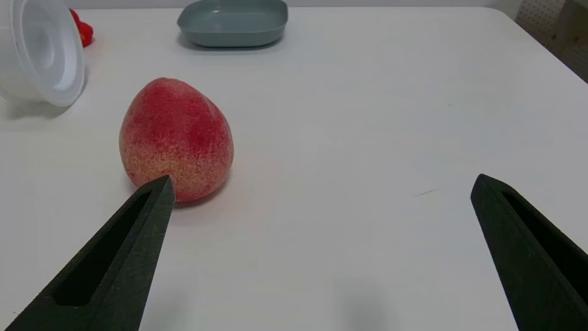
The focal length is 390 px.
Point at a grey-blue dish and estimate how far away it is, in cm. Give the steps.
Pixel: (233, 21)
Edge pixels: (177, 22), (286, 22)
Size in pixels = 286 - 177 = 109 px
Physical size ≈ 13.7 cm
Depth = focal length · physical size / size in pixels = 390 · 13.7 / 109 = 49.0 cm
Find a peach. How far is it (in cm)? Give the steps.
Pixel: (177, 138)
Edge pixels: (124, 120), (232, 162)
Size in pixels = √((232 - 124)² + (162 - 120)²) = 116 px
Physical size ≈ 6.9 cm
Depth = focal length · physical size / size in pixels = 390 · 6.9 / 116 = 23.2 cm
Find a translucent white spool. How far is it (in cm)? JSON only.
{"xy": [26, 42], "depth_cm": 31.6}
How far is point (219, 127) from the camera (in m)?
0.239
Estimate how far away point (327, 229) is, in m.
0.249
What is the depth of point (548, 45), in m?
0.747
